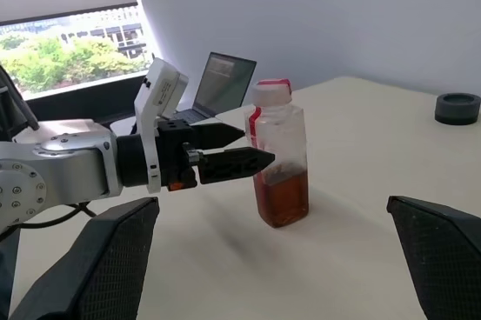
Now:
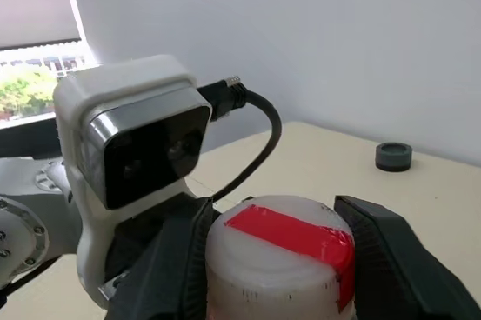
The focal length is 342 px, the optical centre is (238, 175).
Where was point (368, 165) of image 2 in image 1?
[426, 119]
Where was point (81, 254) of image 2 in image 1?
moved
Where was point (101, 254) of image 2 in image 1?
moved
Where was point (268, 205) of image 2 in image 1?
moved
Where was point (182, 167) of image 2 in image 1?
moved
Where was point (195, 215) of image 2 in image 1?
on the gripper
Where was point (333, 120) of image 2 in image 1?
[391, 74]
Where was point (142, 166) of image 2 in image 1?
moved
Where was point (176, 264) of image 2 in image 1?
on the gripper
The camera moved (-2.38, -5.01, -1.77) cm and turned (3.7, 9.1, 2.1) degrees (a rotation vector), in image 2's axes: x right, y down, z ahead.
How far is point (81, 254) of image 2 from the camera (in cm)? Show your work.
In image 1: it moved, so can't triangulate
Estimated depth ~ 15.5 cm
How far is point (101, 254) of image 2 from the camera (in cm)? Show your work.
In image 1: it moved, so can't triangulate
Estimated depth ~ 15.5 cm
